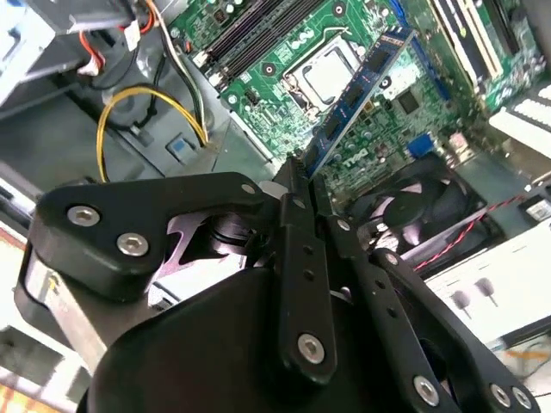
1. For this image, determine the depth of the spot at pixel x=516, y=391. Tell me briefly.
The range from the camera to the spot at pixel x=516, y=391 is 0.084 m.
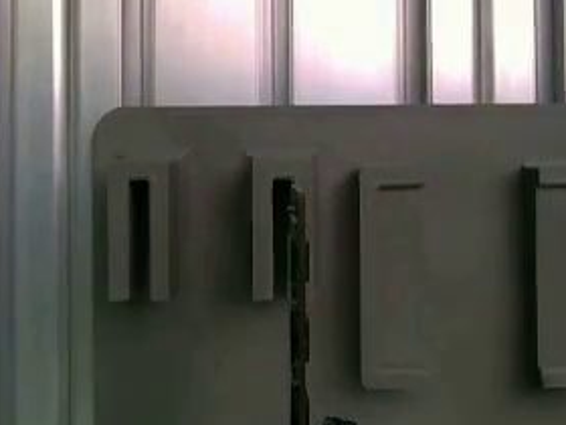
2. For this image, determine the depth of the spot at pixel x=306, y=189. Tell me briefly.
The range from the camera to the spot at pixel x=306, y=189 is 0.213 m.
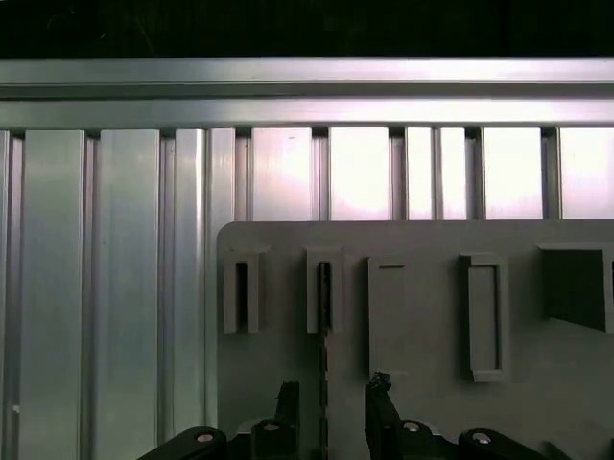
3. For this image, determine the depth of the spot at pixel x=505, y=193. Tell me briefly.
The range from the camera to the spot at pixel x=505, y=193 is 0.194 m.
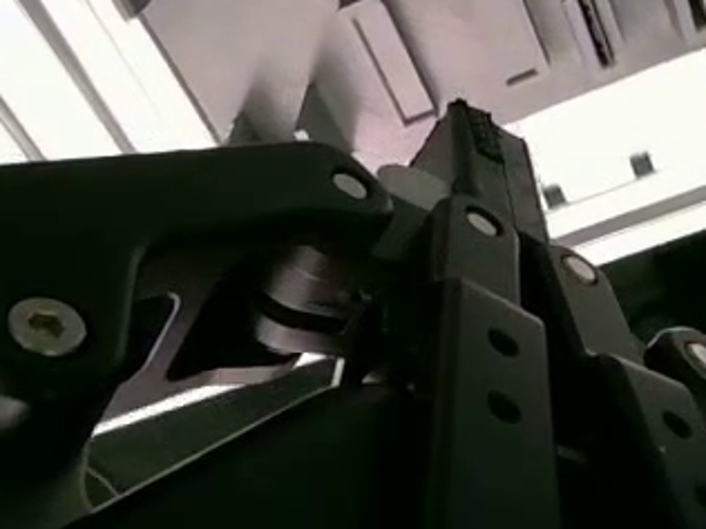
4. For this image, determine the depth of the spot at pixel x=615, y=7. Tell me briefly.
The range from the camera to the spot at pixel x=615, y=7 is 0.325 m.
